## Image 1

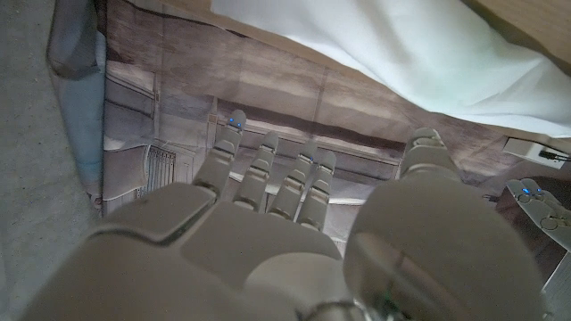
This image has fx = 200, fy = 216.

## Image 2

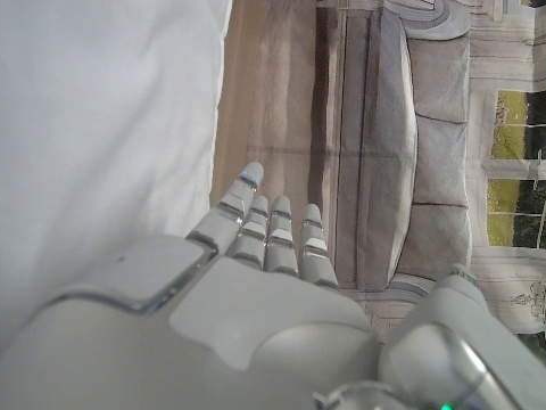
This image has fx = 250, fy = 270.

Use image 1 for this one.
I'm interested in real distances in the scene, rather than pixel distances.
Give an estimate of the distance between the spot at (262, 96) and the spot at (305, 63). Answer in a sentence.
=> A string stretched from the spot at (262, 96) to the spot at (305, 63) would measure 15.1 cm.
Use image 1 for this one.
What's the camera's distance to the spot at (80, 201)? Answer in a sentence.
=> The spot at (80, 201) lies at roughly 65.5 cm from the camera.
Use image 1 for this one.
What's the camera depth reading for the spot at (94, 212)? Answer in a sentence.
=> Along the camera's viewing axis, the spot at (94, 212) is 69.6 cm out.
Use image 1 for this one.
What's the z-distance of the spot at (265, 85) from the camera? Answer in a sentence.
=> The estimated depth of the spot at (265, 85) from the camera is 57.4 cm.
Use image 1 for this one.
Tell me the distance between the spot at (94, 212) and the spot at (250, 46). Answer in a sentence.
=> The vector from the spot at (94, 212) to the spot at (250, 46) has a length of 74.8 cm.
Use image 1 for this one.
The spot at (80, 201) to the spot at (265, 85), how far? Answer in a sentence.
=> The estimated distance from the spot at (265, 85) to the spot at (80, 201) is 70.5 cm.
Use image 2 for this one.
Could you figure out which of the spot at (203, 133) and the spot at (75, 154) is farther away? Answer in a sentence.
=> Given the spot at (203, 133) and the spot at (75, 154), the farther one from the lens is the spot at (203, 133).
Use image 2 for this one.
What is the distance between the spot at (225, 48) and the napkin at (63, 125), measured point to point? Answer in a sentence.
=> Measured in 3D, the distance from the spot at (225, 48) to the napkin at (63, 125) is 28.8 cm.
